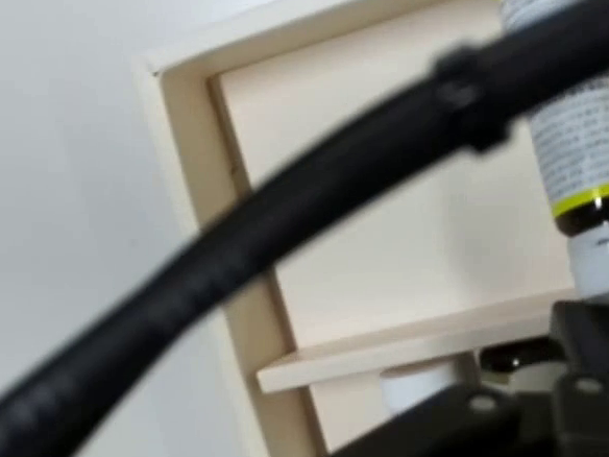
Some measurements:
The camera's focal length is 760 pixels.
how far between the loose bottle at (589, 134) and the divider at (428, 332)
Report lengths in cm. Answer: ~6.4 cm.
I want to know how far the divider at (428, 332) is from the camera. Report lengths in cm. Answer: ~19.2 cm.
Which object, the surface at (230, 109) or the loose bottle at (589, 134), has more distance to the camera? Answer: The surface at (230, 109).
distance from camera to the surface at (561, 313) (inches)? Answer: ~6.0 in.
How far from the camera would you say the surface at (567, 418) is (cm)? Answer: ~10.9 cm.
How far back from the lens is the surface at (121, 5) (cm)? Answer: ~23.0 cm.
